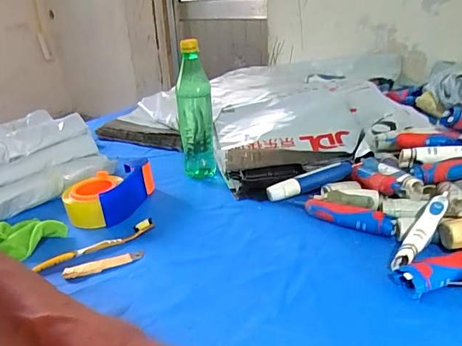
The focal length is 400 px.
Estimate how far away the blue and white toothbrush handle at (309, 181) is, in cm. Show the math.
Endpoints: (266, 196), (352, 167)
True span: about 14.7 cm
Apparent span = sqrt((352 - 266)^2 + (196 - 167)^2) = 91 px
Distance = focal length * true span / apparent span = 400 * 14.7 / 91 = 64.6 cm
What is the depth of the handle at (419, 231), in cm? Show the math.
Endpoints: (447, 192), (393, 271)
True span: about 11.7 cm
Apparent span = sqrt((447 - 393)^2 + (271 - 192)^2) = 96 px
Distance = focal length * true span / apparent span = 400 * 11.7 / 96 = 48.8 cm
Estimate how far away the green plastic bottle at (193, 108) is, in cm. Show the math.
Endpoints: (188, 38), (199, 179)
True span: about 25.9 cm
Apparent span = sqrt((199 - 188)^2 + (179 - 38)^2) = 141 px
Distance = focal length * true span / apparent span = 400 * 25.9 / 141 = 73.5 cm
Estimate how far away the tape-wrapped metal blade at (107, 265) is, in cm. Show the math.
Endpoints: (62, 276), (143, 254)
True span: about 11.5 cm
Apparent span = sqrt((143 - 62)^2 + (276 - 254)^2) = 84 px
Distance = focal length * true span / apparent span = 400 * 11.5 / 84 = 54.8 cm
